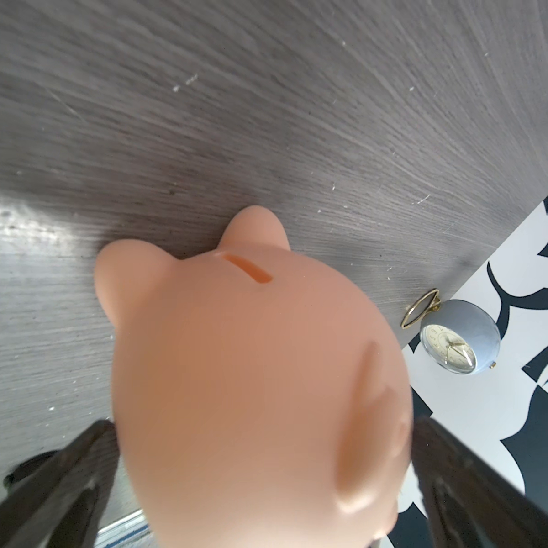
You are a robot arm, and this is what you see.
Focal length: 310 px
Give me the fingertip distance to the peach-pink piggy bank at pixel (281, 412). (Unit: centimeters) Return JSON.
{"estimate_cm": 2.6}
